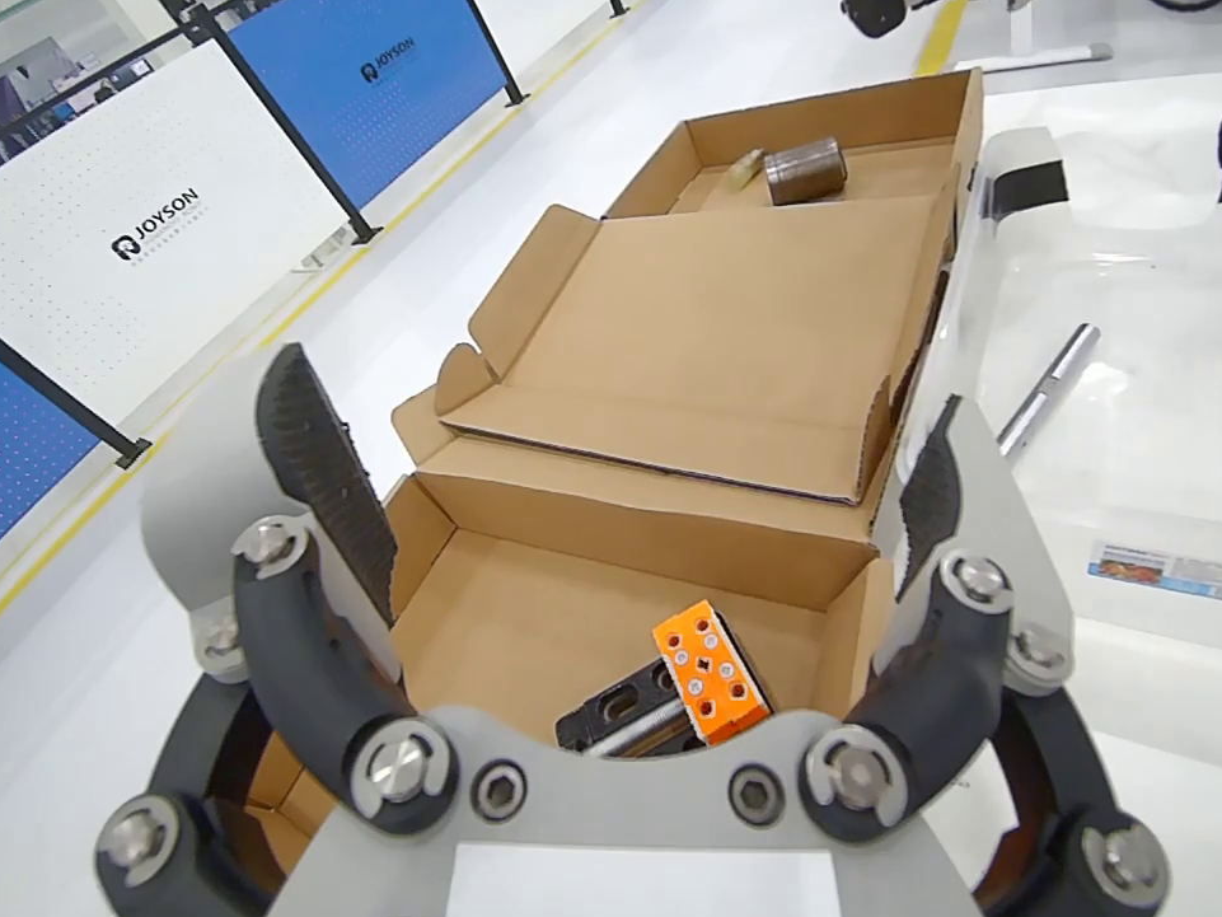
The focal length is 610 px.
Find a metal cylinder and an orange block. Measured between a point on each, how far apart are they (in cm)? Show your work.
Metal cylinder: at (811, 171), depth ≈ 54.2 cm
Orange block: at (721, 697), depth ≈ 26.0 cm
Gap in the image plane ≈ 34.3 cm
Depth gap = 54.2 - 26.0 = 28.2 cm
Distance = √(gap in the image plane² + depth gap²) = √(34.3² + 28.2²) = 44.4 cm
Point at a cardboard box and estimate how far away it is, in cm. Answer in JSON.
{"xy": [703, 333], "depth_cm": 44.5}
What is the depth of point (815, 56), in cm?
262.4
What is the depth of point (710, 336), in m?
0.44
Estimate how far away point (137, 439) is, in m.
2.46
